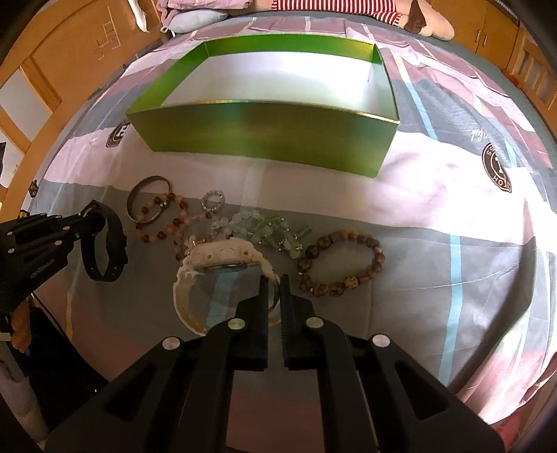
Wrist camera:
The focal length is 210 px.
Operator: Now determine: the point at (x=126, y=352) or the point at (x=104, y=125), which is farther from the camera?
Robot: the point at (x=104, y=125)
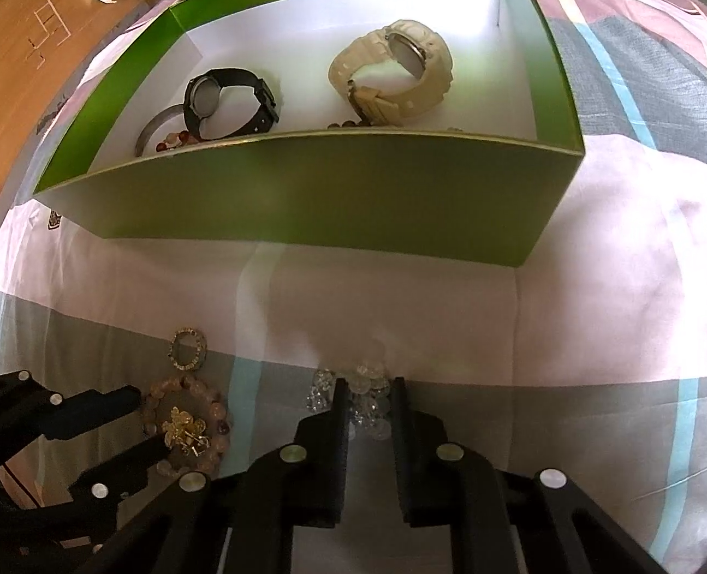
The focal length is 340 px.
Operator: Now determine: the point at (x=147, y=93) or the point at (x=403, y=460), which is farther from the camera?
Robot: the point at (x=147, y=93)
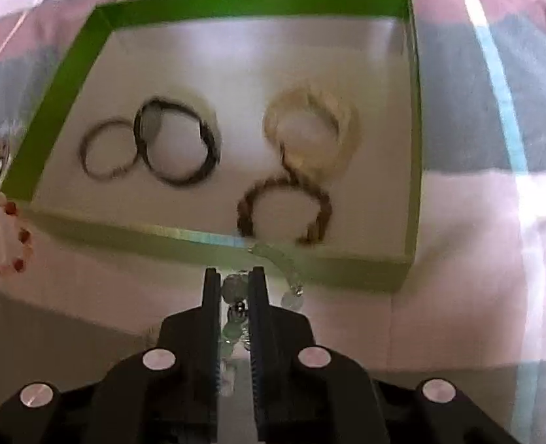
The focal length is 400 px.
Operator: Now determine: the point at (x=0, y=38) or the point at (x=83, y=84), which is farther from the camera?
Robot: the point at (x=0, y=38)
